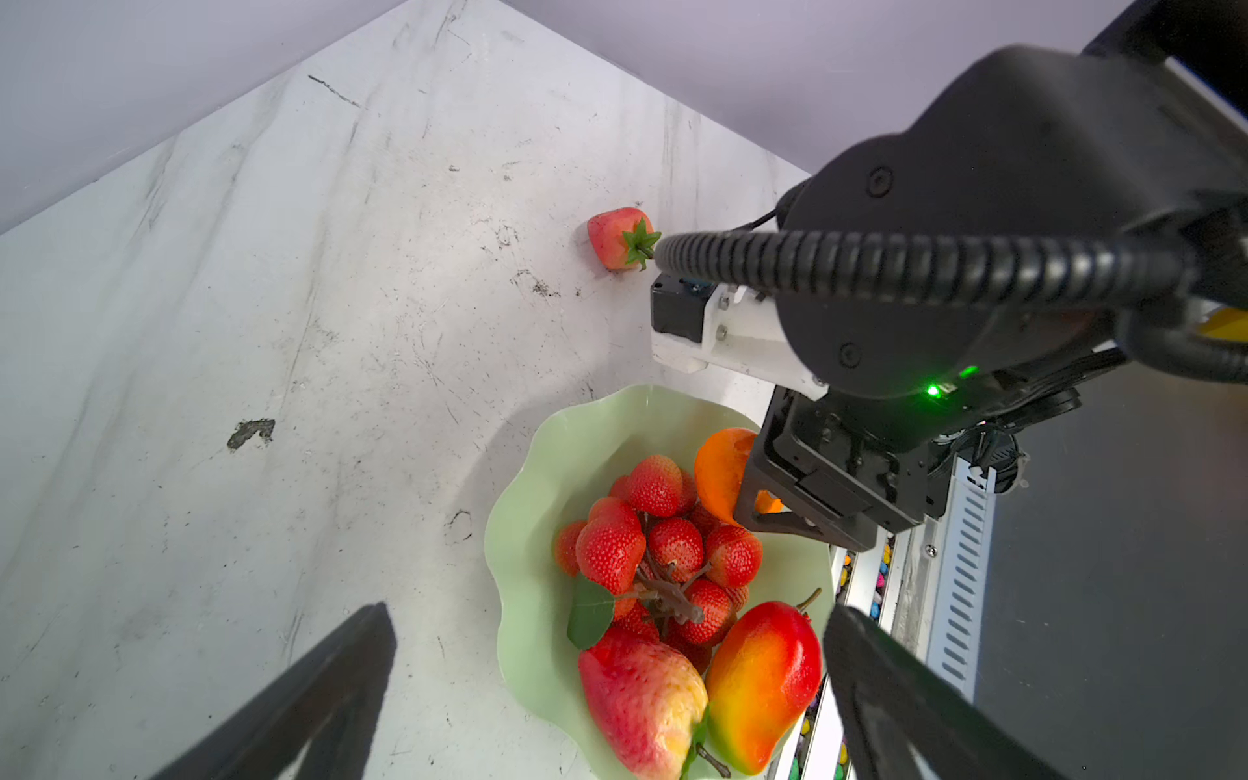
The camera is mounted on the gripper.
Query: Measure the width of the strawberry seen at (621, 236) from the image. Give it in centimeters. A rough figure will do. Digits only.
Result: 6
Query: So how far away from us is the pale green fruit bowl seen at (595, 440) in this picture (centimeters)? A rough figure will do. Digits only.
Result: 33
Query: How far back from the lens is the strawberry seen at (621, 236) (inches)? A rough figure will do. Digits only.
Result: 16
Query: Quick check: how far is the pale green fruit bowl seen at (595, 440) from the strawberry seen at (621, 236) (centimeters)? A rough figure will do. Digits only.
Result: 19
